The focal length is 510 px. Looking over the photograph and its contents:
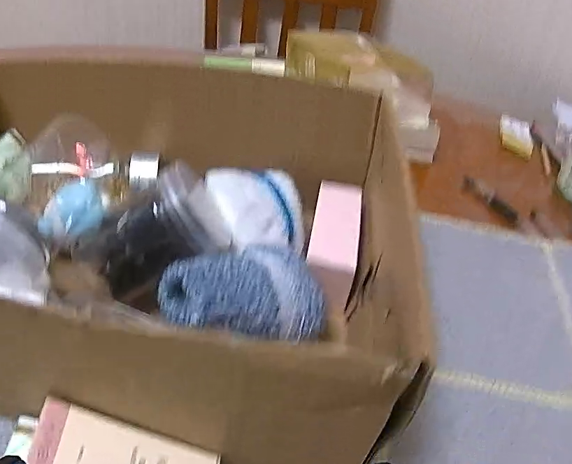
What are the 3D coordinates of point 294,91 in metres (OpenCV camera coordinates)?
(0.008, -0.091, 0.330)

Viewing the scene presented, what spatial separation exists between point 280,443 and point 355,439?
0.096ft

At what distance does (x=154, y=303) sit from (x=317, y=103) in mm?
164

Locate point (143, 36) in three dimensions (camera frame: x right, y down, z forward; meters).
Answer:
(-0.326, -0.496, 1.197)

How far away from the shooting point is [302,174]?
0.36 m

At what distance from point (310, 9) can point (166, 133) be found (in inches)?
34.48

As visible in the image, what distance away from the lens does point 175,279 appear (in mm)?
250

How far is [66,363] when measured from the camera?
0.561 ft

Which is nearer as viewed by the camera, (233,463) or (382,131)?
(233,463)

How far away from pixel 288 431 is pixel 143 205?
0.14 m

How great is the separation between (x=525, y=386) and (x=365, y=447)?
0.518 feet

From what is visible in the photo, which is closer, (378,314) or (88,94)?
(378,314)

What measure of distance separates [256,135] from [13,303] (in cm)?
22.8

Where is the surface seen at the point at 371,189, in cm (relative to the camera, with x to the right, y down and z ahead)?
(5.4, -2.8, 32.9)

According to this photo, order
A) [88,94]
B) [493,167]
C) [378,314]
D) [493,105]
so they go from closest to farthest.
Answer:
1. [378,314]
2. [88,94]
3. [493,167]
4. [493,105]

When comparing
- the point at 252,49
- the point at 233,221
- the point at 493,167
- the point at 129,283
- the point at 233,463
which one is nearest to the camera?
the point at 233,463

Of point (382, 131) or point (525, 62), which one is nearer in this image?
point (382, 131)

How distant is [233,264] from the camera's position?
0.853 feet

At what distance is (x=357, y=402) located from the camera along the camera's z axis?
0.17 m

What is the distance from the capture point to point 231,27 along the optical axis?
1136 millimetres

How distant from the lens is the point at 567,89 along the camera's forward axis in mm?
1129

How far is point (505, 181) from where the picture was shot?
0.50 meters

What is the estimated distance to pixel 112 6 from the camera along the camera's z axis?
115.3 centimetres
